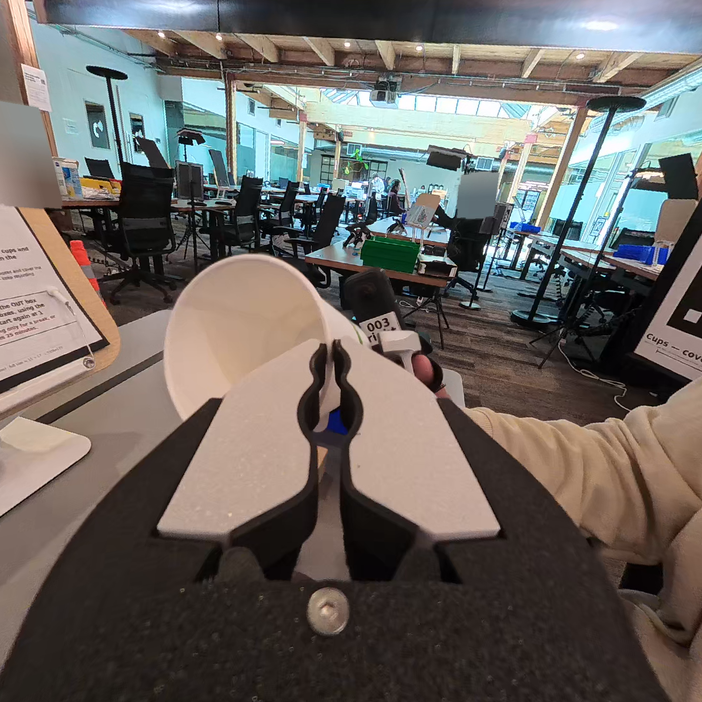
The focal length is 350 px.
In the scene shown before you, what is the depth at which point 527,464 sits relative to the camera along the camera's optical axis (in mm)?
376

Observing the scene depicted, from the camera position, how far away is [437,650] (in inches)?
1.73

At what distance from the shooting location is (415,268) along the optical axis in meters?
1.896

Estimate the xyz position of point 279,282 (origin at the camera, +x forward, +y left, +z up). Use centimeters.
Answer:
(15.6, 3.3, 3.0)

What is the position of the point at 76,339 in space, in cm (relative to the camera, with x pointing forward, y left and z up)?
(37.9, 31.1, 1.1)

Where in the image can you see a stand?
(30, 468)

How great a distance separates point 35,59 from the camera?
4.056 meters

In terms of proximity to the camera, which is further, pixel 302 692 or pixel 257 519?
pixel 257 519

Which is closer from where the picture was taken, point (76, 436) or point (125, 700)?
point (125, 700)

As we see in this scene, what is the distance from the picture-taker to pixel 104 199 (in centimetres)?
249.0

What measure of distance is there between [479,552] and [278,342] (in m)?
0.140

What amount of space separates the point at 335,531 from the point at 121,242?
3.109 meters

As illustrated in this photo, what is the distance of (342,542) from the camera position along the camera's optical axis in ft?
1.188

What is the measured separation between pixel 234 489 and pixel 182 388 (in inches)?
3.93

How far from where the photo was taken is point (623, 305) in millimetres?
3223

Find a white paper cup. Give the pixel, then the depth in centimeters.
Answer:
(246, 334), 17.3 centimeters

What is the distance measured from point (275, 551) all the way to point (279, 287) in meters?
0.115

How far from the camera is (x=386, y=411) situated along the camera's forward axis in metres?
0.090

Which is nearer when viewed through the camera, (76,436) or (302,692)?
(302,692)
